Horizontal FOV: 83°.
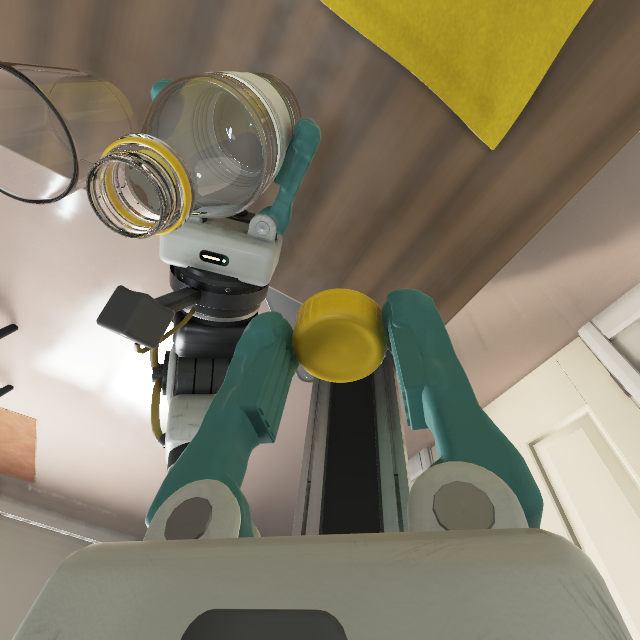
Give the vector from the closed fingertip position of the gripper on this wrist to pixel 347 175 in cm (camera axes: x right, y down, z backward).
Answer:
(1.7, -12.5, -18.0)

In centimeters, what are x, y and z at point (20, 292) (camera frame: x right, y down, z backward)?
(-112.5, -10.3, -134.5)

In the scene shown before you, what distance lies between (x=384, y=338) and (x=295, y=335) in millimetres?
28

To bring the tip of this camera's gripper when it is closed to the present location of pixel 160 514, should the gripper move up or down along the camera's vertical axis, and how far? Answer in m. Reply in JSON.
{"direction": "down", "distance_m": 0.035}

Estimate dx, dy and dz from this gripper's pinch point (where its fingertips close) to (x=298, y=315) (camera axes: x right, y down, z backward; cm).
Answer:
(-1.4, -0.5, 0.3)

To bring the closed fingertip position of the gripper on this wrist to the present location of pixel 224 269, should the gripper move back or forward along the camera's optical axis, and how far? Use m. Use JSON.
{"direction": "forward", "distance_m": 0.110}

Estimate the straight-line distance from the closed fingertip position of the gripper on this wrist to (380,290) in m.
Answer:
0.248

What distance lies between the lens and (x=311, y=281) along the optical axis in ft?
1.192

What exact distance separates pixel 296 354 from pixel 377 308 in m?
0.031

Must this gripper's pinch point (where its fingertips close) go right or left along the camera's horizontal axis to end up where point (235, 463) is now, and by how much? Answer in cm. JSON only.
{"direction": "left", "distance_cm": 2.7}

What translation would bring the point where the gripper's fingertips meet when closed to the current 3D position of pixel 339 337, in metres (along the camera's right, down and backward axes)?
(-0.001, 0.002, 0.011)

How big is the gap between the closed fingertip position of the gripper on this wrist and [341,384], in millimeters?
824

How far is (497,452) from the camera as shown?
0.218ft

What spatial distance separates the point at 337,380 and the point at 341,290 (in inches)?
1.22

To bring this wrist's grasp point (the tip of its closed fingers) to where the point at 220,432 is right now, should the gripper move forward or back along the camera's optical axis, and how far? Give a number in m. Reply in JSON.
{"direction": "back", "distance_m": 0.035}

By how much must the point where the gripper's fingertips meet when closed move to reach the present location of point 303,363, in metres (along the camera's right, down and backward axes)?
(-0.012, 0.011, 0.004)

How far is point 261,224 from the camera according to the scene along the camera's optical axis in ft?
0.760

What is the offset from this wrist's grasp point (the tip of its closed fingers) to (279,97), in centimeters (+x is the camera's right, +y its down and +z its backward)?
(-3.1, -13.5, -8.9)

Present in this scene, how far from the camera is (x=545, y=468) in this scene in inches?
45.23

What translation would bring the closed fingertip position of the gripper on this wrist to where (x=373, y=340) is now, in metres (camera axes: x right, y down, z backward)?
(0.010, 0.003, 0.012)
